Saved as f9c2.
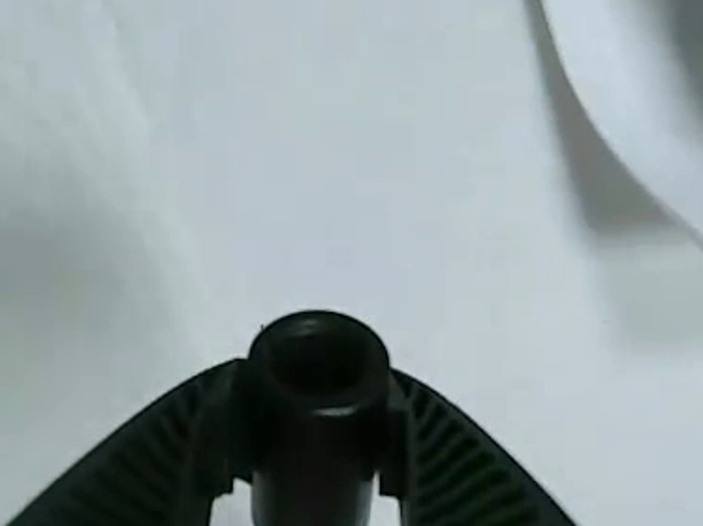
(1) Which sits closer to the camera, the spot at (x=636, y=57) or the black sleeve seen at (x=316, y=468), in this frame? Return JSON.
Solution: {"answer": "black sleeve seen at (x=316, y=468)"}
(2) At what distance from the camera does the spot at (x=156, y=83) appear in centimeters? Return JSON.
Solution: {"answer_cm": 20.3}
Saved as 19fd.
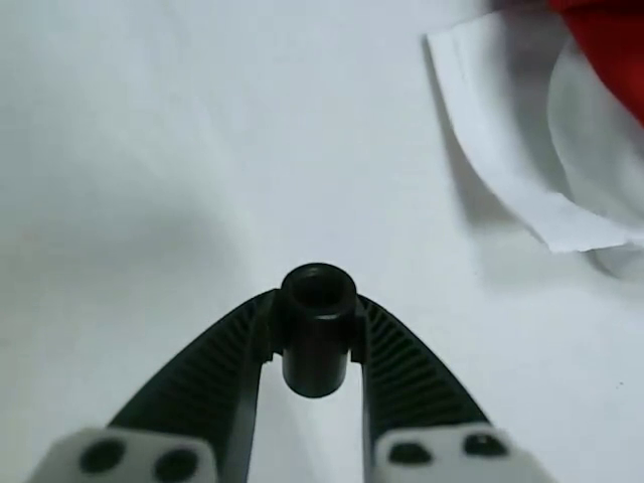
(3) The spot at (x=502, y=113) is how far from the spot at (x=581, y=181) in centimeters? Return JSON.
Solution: {"answer_cm": 4.4}
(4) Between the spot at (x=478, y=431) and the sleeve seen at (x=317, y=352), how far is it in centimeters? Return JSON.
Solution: {"answer_cm": 5.2}
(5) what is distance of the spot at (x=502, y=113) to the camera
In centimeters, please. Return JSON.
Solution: {"answer_cm": 20.2}
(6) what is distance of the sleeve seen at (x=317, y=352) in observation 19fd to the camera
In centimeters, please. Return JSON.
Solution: {"answer_cm": 12.4}
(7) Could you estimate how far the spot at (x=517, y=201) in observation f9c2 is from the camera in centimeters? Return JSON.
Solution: {"answer_cm": 21.2}
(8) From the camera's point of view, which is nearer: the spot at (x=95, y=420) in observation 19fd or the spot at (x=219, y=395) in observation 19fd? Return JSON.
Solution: {"answer": "spot at (x=219, y=395) in observation 19fd"}
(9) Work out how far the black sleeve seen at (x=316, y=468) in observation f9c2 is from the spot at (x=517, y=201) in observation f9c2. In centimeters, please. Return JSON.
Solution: {"answer_cm": 11.1}
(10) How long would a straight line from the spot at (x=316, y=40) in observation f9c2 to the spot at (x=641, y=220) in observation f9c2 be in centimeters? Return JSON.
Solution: {"answer_cm": 9.3}
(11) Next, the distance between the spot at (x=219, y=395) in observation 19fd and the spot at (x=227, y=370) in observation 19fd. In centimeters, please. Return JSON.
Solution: {"answer_cm": 0.8}
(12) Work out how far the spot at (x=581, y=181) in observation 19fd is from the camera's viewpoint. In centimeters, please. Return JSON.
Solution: {"answer_cm": 19.0}
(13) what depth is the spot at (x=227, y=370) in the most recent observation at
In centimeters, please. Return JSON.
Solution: {"answer_cm": 9.8}
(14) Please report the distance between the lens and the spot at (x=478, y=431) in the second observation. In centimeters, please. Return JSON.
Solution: {"answer_cm": 8.1}
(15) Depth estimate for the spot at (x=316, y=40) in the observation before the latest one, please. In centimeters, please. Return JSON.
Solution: {"answer_cm": 20.5}
